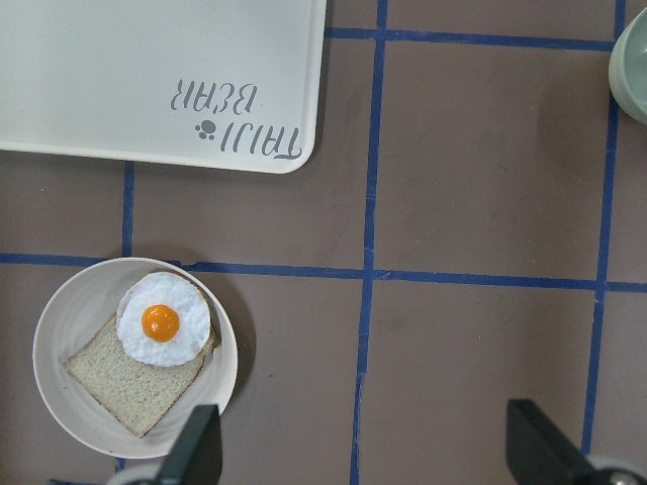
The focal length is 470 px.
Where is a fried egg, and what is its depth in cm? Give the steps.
Pixel: (163, 312)
Endpoints: (163, 272), (163, 366)
Span in pixels = 366 - 272 = 94 px
True span: about 9.1 cm
Distance = focal length * true span / span in pixels = 470 * 9.1 / 94 = 45.5 cm
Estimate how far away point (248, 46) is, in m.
0.460
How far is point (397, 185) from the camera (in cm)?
46.9
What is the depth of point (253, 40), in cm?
46.0
